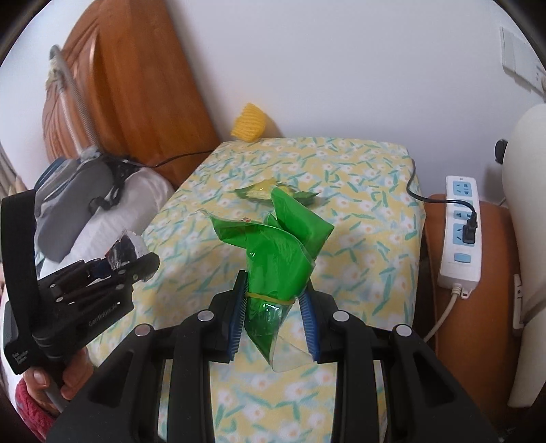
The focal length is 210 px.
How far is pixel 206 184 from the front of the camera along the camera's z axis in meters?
0.355

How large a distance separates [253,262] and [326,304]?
0.048 m

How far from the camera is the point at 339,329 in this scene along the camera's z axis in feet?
0.227

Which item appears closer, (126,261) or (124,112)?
(126,261)

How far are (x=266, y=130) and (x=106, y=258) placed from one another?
15.34 inches

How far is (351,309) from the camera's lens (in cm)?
17.2

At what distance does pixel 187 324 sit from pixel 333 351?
54mm

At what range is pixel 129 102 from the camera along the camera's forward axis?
0.296 metres

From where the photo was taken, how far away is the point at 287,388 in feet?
0.455

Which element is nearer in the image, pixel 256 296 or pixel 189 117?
pixel 256 296

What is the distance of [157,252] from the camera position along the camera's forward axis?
0.911ft

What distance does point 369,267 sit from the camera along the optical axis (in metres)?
0.194

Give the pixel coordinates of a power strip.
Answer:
(457, 232)

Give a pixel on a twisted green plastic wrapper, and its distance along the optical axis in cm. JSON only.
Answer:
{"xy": [273, 245], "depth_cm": 10.8}

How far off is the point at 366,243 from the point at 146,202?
1.241 feet

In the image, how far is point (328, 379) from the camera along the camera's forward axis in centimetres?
13.6

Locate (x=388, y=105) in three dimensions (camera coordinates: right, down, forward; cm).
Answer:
(20.6, -21.1, 28.8)

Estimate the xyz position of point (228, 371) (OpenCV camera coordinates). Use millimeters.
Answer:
(-40, 136, 158)

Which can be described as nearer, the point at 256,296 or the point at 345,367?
the point at 345,367
